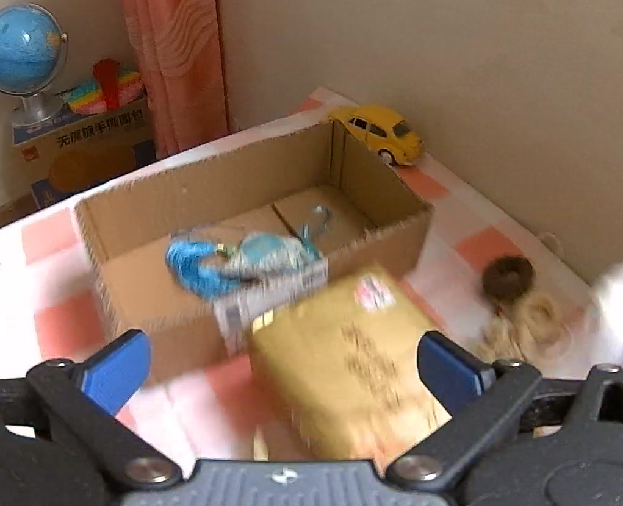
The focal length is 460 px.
depth of pixel (145, 459): 6.5 cm
depth of pixel (205, 420): 27.7 cm
depth of pixel (340, 15): 51.1 cm
depth of pixel (290, 262): 33.6 cm
depth of pixel (406, 36): 43.9 cm
depth of pixel (357, 354): 24.4 cm
pixel (174, 33) depth: 74.6 cm
distance from pixel (406, 36) to pixel (145, 459): 47.4 cm
